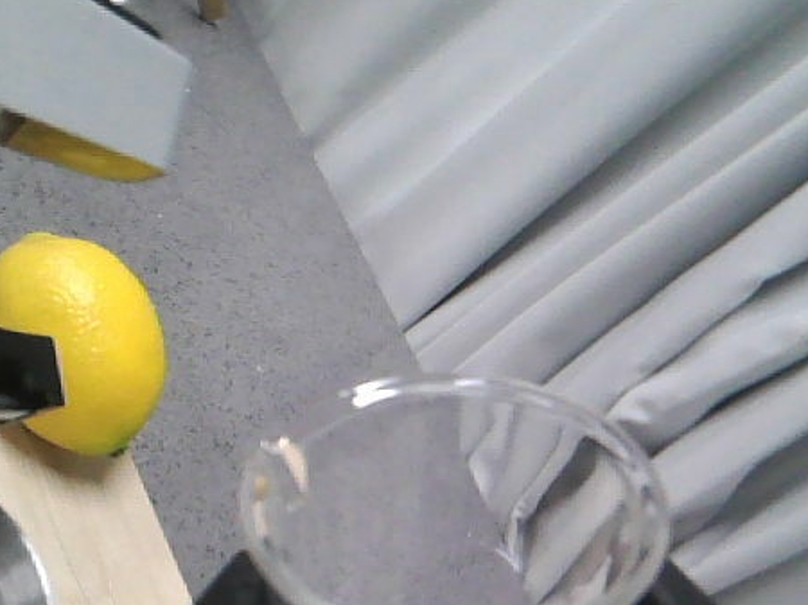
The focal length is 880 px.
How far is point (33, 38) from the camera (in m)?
0.122
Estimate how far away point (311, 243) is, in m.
0.667
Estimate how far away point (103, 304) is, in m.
0.326
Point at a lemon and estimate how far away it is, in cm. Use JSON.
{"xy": [65, 289], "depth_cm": 32.0}
